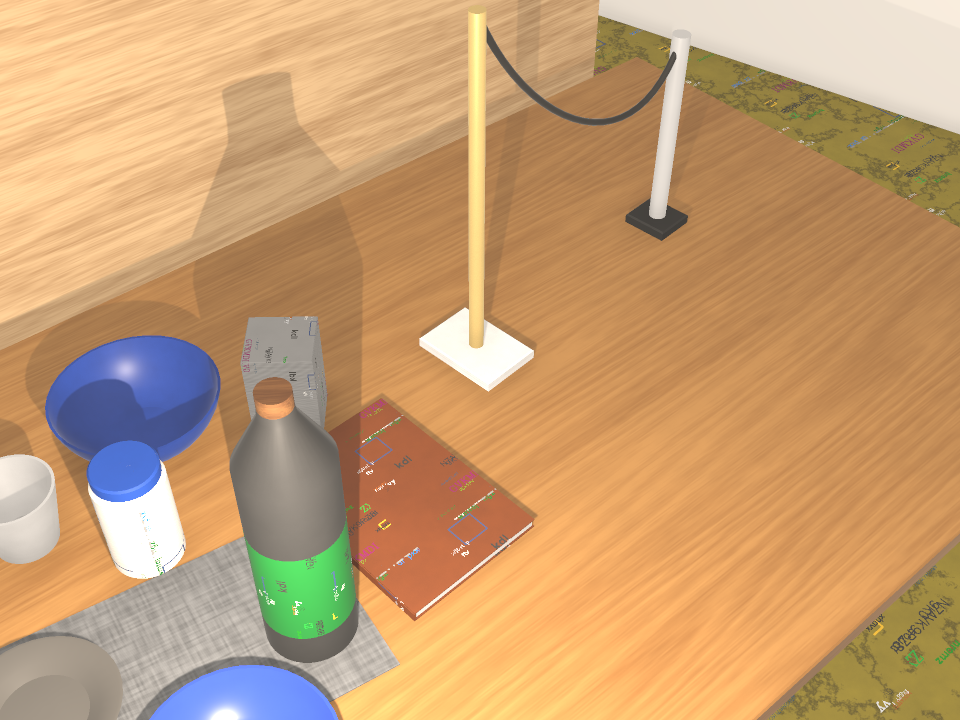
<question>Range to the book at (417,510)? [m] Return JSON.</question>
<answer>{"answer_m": 1.17}</answer>
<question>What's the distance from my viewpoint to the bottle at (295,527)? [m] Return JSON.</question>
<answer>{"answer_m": 0.92}</answer>
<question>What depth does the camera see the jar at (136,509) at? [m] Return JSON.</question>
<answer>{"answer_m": 1.05}</answer>
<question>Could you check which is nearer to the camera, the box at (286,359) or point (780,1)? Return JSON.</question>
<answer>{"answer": "box at (286,359)"}</answer>
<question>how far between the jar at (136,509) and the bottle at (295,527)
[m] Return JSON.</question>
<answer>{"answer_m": 0.21}</answer>
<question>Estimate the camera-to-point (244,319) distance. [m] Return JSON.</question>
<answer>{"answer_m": 1.40}</answer>
